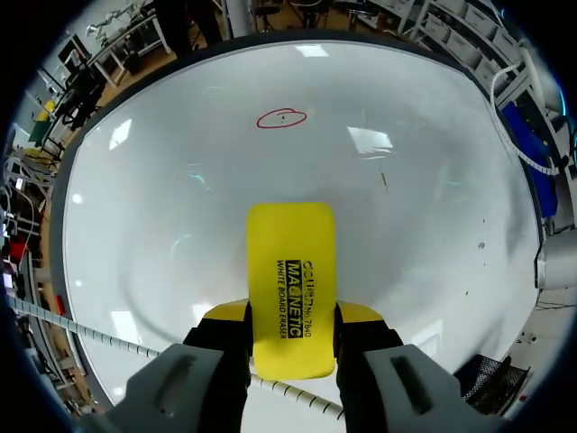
> Does the spot at (166, 238) lie beyond 200 mm of the camera? (yes/no)
No.
> Hey, which is nearer the camera, the yellow eraser at (290, 257) or the spot at (321, 180)?
The yellow eraser at (290, 257).
> the spot at (384, 253) or the spot at (180, 75) nearer to camera
The spot at (384, 253).
> Give the depth of the spot at (334, 120) relative to the camera. Use millimetres.
~150 mm.
